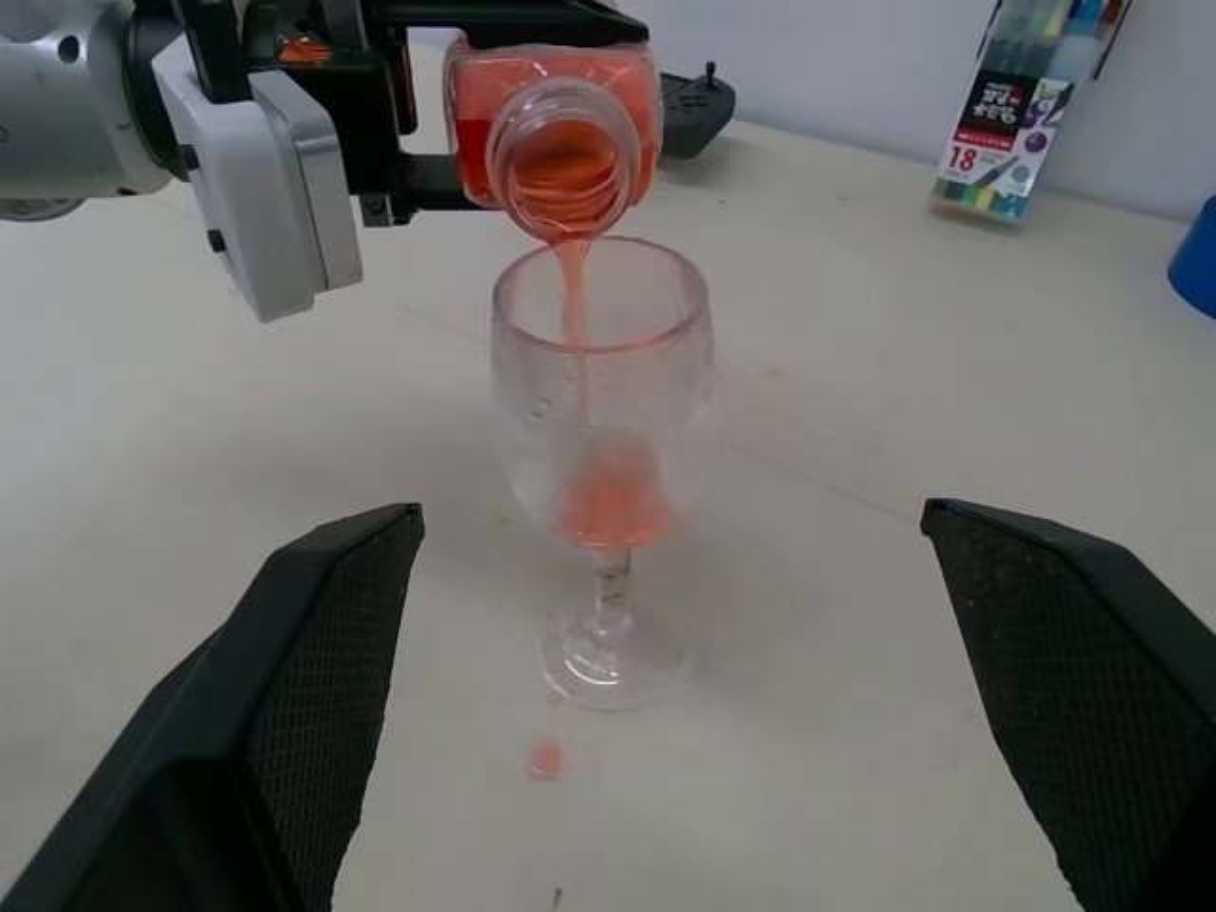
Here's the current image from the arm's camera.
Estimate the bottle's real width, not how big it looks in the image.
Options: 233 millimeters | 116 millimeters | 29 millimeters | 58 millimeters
58 millimeters
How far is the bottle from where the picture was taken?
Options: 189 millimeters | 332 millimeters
189 millimeters
